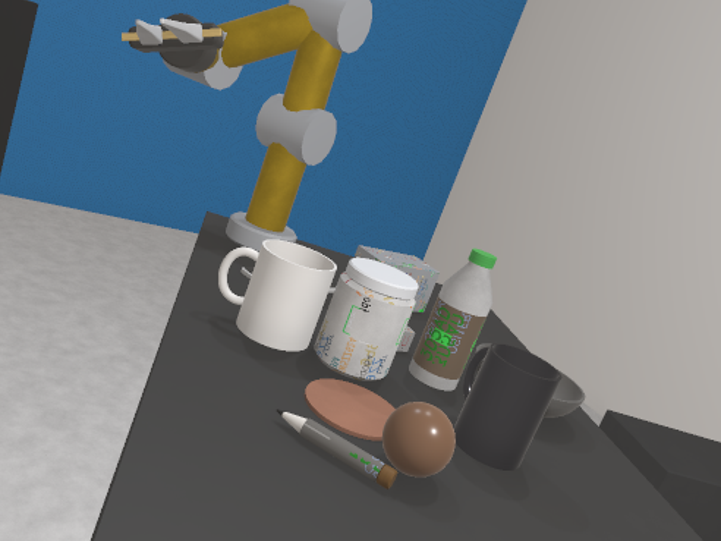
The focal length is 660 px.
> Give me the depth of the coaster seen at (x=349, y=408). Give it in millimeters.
I'd say 638 millimeters.
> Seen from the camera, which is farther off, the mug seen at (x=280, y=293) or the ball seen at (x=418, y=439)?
The mug is the more distant one.
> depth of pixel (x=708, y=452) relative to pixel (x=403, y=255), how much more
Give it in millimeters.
by 764 millimeters
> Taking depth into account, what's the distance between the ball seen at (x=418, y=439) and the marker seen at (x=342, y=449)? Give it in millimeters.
It comes to 63 millimeters.
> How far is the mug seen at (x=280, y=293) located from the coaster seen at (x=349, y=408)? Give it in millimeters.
approx 144 millimeters
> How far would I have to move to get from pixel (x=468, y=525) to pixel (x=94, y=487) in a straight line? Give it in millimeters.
They're about 1298 millimeters apart.
